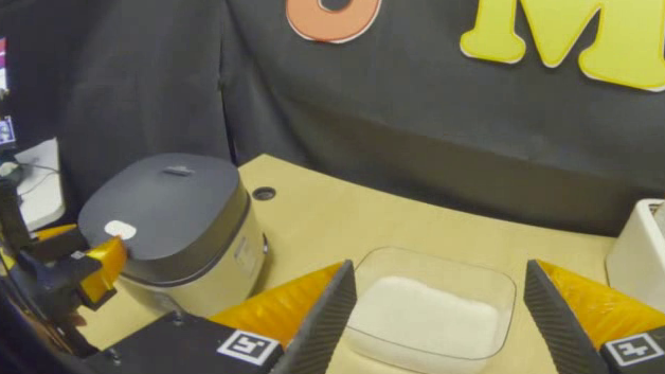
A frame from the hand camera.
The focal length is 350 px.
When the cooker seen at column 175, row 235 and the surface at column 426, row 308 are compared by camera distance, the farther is the surface at column 426, row 308.
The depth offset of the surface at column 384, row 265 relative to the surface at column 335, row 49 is -0.224 m.
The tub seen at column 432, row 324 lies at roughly 0.408 m from the camera.
